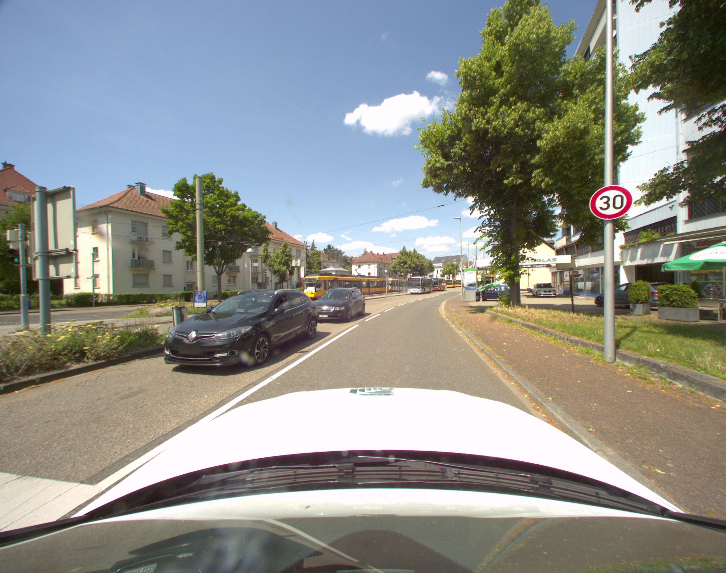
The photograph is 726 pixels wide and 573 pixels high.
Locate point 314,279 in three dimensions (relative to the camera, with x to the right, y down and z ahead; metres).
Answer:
(-6.61, -0.63, 33.40)

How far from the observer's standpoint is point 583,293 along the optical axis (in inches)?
1116

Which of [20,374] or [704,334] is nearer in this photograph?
[20,374]

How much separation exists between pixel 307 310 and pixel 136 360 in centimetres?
384

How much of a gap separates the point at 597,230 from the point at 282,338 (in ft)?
42.0

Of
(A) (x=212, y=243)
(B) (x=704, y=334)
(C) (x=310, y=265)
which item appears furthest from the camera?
(C) (x=310, y=265)

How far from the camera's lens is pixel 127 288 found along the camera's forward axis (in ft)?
95.7

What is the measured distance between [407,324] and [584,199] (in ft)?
23.5

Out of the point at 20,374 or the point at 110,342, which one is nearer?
the point at 20,374

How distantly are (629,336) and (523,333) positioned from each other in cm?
225

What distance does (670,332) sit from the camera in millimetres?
6659

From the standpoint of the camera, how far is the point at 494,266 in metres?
13.2

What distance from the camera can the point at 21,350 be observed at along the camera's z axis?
4564mm

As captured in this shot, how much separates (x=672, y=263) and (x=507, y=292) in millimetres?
5881

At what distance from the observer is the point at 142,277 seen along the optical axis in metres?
30.6

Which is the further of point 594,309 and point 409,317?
point 594,309

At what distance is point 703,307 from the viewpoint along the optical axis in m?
9.80

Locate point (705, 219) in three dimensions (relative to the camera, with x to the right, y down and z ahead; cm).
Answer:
(1668, -319, 1341)

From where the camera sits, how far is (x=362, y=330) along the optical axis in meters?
9.50

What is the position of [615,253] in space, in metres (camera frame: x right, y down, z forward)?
(18.79, -2.38, 20.65)

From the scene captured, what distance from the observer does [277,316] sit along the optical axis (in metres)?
6.18

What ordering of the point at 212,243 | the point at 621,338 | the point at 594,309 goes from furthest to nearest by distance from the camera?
the point at 212,243 → the point at 594,309 → the point at 621,338

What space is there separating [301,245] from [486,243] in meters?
48.8
